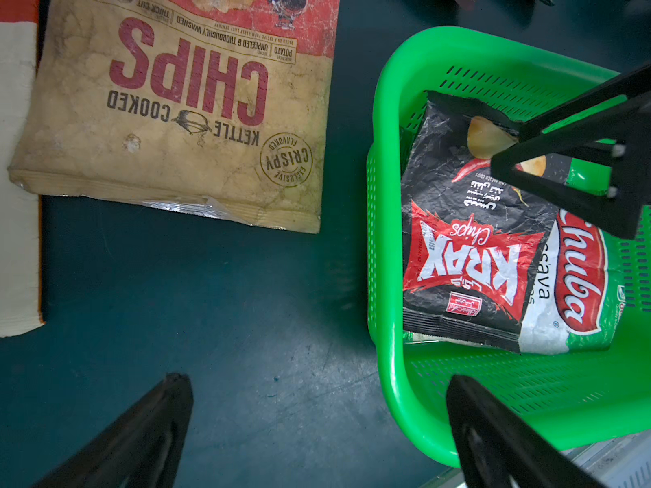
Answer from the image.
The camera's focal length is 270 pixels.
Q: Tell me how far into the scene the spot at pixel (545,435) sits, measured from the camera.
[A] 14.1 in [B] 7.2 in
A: [B] 7.2 in
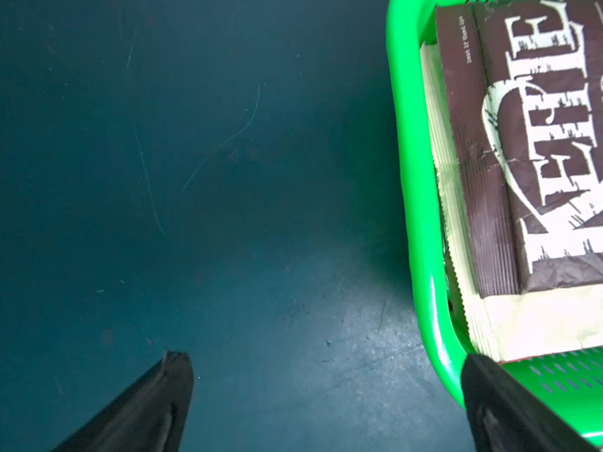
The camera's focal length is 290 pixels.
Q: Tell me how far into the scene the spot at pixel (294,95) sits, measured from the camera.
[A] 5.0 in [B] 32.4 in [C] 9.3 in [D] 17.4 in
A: [C] 9.3 in
